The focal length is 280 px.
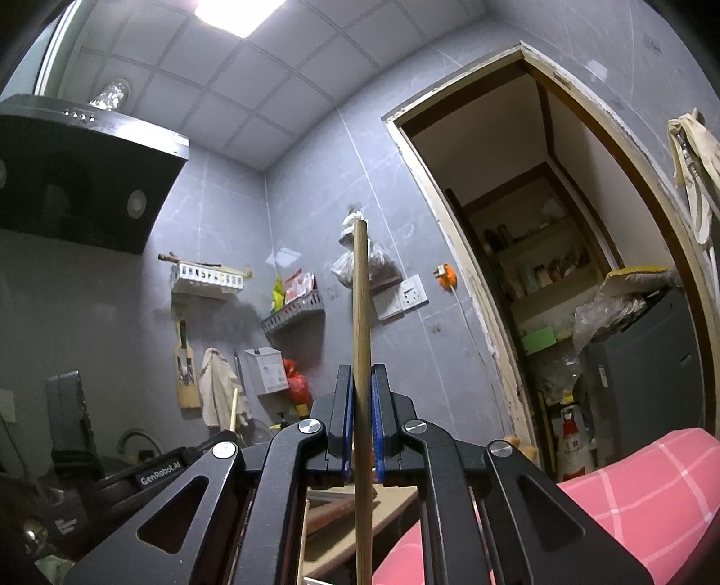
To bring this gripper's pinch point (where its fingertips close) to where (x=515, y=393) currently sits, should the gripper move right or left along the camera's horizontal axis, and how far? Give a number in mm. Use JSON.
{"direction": "right", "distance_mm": 409}

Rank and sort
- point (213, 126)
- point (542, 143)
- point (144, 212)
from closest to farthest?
point (144, 212)
point (213, 126)
point (542, 143)

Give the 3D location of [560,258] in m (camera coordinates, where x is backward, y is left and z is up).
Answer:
(-1.557, -1.430, 0.299)

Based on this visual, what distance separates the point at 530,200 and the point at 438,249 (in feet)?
5.046

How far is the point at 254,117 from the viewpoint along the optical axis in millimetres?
1097

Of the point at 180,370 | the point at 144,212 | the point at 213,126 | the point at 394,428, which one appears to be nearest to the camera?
the point at 394,428

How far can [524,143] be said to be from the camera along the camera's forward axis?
1.492m

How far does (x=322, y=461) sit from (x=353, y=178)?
1087mm

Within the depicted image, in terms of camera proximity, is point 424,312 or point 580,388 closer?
point 424,312

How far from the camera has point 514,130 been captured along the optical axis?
54.64 inches

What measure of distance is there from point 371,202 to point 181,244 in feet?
2.409

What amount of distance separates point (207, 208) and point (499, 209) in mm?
1960

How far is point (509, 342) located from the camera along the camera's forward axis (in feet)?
2.275

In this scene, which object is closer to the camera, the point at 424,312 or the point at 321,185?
the point at 424,312

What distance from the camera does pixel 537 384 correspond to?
1529 mm

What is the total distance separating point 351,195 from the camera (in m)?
1.011

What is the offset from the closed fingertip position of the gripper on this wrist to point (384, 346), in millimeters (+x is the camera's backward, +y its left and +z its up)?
(-719, -81, -105)

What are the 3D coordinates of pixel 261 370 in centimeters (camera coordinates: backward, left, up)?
(-88.2, 32.7, -23.8)

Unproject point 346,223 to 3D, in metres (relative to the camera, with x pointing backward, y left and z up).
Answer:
(-0.906, 0.038, 0.259)

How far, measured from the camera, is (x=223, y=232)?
1073 millimetres

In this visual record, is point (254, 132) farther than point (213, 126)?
Yes

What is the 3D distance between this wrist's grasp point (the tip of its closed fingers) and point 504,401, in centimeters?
65.5

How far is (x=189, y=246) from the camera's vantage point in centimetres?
90.9

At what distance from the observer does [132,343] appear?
61.8cm

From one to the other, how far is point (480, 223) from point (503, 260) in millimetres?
348

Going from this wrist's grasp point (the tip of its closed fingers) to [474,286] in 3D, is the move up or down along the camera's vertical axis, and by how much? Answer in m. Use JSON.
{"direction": "up", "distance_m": 0.075}

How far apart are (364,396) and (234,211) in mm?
1303
